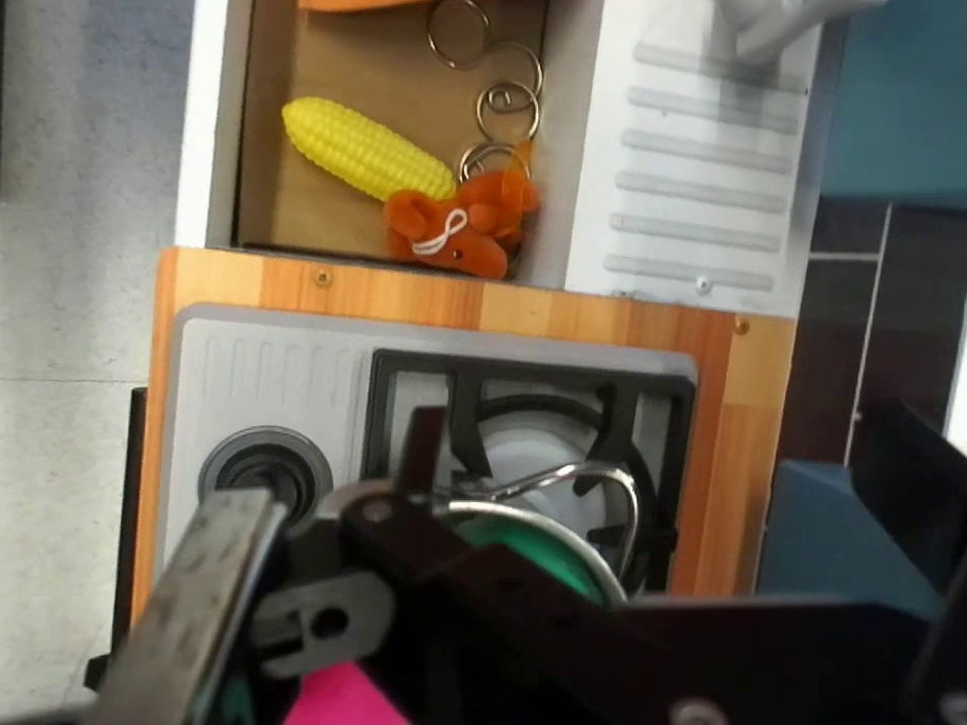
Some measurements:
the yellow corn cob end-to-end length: 85 millimetres
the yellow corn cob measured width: 31 millimetres
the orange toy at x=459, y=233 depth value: 339 millimetres
